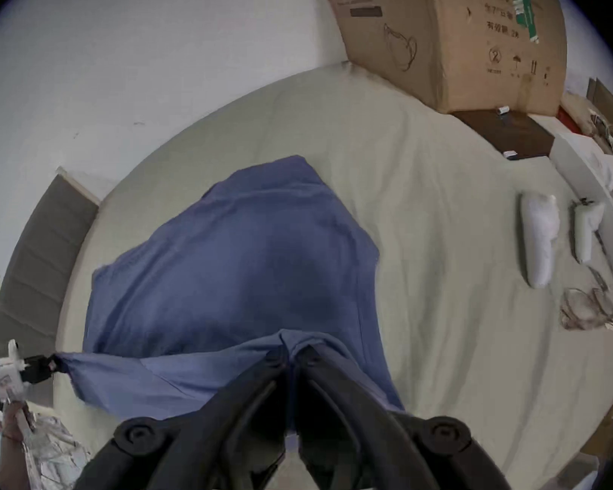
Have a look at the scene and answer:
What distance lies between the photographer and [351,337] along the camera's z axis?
181 millimetres

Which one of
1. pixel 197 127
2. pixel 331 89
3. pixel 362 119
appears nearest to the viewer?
pixel 362 119

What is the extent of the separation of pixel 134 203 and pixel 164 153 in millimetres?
263

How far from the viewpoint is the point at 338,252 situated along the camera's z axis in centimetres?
22.8

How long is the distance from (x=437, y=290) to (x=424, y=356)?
0.208 feet

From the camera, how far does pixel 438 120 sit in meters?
0.31

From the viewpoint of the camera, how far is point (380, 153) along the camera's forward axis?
297mm

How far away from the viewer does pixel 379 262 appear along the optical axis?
0.21 metres

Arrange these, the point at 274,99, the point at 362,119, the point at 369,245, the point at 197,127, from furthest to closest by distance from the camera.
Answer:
the point at 197,127 → the point at 274,99 → the point at 362,119 → the point at 369,245

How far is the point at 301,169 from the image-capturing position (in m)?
0.30

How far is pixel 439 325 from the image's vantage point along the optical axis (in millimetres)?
164

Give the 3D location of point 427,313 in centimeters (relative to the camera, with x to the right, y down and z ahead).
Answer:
(11.4, 6.1, 17.4)

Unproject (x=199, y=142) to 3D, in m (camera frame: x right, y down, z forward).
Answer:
(-0.320, -0.320, 0.558)

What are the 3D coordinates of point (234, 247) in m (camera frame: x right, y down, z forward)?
(-0.094, 0.003, 0.271)

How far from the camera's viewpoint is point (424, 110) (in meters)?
0.34

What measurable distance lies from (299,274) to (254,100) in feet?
2.20

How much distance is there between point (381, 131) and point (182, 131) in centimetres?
82.5

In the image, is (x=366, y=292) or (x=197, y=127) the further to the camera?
(x=197, y=127)

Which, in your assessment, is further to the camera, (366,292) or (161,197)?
(161,197)

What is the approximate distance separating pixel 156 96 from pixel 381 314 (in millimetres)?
1050

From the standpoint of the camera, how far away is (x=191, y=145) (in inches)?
22.66

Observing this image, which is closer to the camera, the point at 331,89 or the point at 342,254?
the point at 342,254

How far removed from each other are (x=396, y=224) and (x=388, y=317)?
4.09 inches
